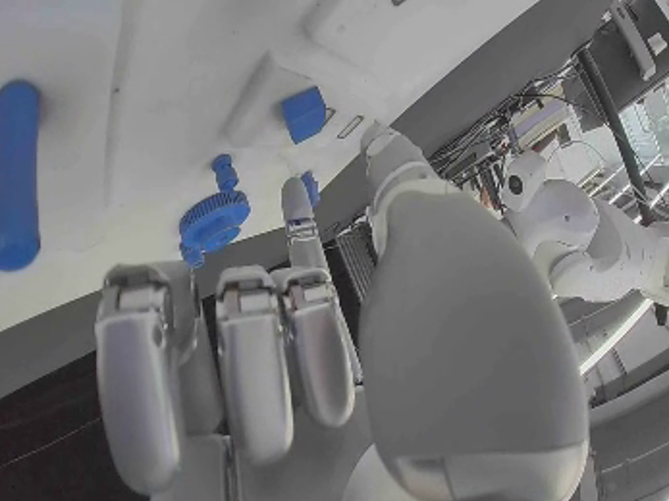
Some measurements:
**Question:** open gripper how much for the small block @ column 301, row 114?
**Answer:** roughly 0.023 meters

**Question:** Farther one, the gear @ column 207, row 234 or the small block @ column 301, row 114?
**Answer:** the gear

**Question:** I'd like to know the distance between the small block @ column 301, row 114 and the gear @ column 207, row 234.
**Answer:** roughly 0.118 meters

